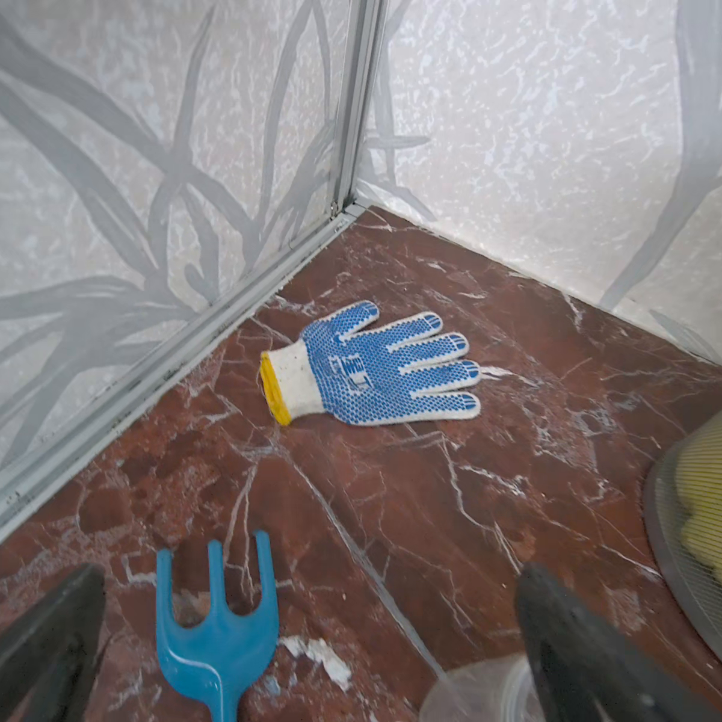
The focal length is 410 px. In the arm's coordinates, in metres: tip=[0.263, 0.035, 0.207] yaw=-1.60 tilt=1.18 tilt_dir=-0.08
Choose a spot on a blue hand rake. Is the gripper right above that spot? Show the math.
Blue hand rake: pixel (215, 657)
Spot straight below the gripper: (273, 675)
Offset right in the picture ~ -0.034 m
Offset up in the picture ~ 0.005 m
Picture right, in the arm's axes = (cos(yaw), sin(yaw)) = (cos(-1.60), sin(-1.60)) = (-0.029, -1.000)
Picture up, in the arm's axes = (-sin(yaw), cos(yaw)) = (1.000, -0.029)
Move = offset right * picture right + offset up * picture up = -0.034 * (-0.029, -1.000) + 0.005 * (1.000, -0.029) = (0.006, 0.034) m
Target = tip + move = (0.263, 0.035) + (0.006, 0.034) = (0.269, 0.069) m
Distance to move = sqrt(0.006**2 + 0.034**2) = 0.035 m
Lined up (within 0.02 m)? 0.035 >= 0.02, so no
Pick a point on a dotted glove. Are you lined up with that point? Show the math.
Dotted glove: pixel (379, 377)
Spot straight below the gripper: (273, 675)
Offset right in the picture ~ 0.087 m
Offset up in the picture ~ 0.217 m
Picture right, in the arm's axes = (cos(yaw), sin(yaw)) = (cos(-1.60), sin(-1.60)) = (-0.029, -1.000)
Picture up, in the arm's axes = (-sin(yaw), cos(yaw)) = (1.000, -0.029)
Move = offset right * picture right + offset up * picture up = 0.087 * (-0.029, -1.000) + 0.217 * (1.000, -0.029) = (0.214, -0.093) m
Target = tip + move = (0.263, 0.035) + (0.214, -0.093) = (0.477, -0.058) m
Distance to move = sqrt(0.214**2 + (-0.093)**2) = 0.233 m
Lined up (within 0.02 m)? 0.233 >= 0.02, so no
